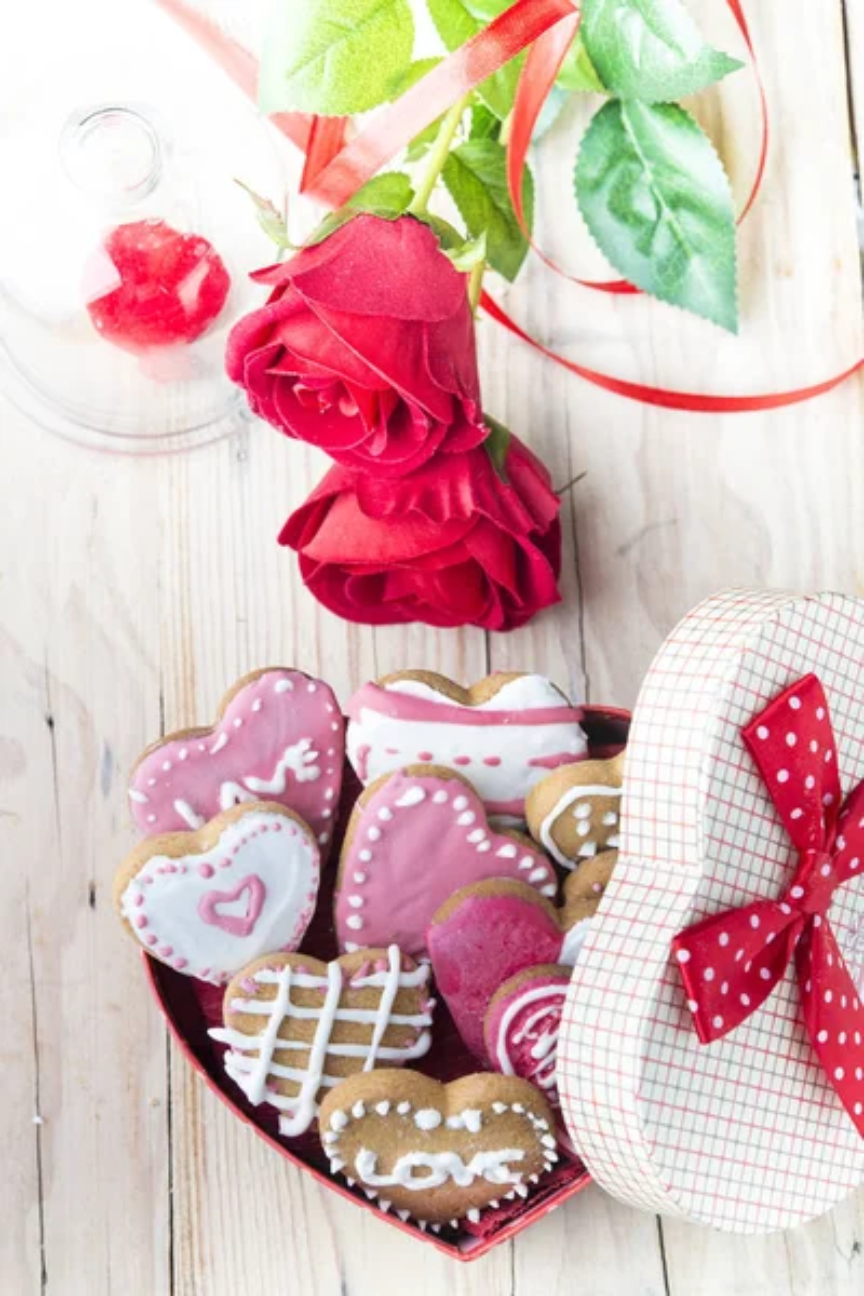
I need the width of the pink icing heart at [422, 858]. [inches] 2.6 inches
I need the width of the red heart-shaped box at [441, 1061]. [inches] 6.1 inches
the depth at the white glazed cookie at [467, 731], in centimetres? 76.6 centimetres
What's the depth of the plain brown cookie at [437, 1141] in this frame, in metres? 0.734 metres
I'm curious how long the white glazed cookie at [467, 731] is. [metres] 0.067 metres
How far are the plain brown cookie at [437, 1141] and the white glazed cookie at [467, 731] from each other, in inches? 4.5 inches
